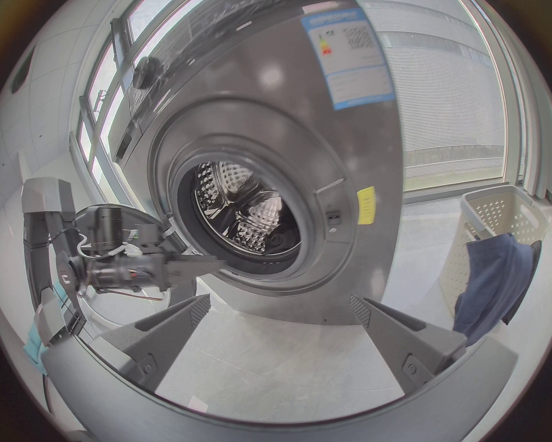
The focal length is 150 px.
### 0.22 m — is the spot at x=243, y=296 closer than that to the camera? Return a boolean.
false

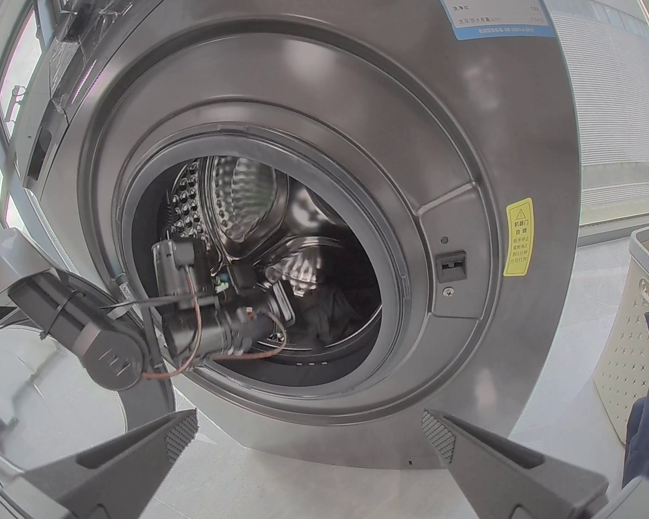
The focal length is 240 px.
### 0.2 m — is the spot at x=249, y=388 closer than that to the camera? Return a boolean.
false

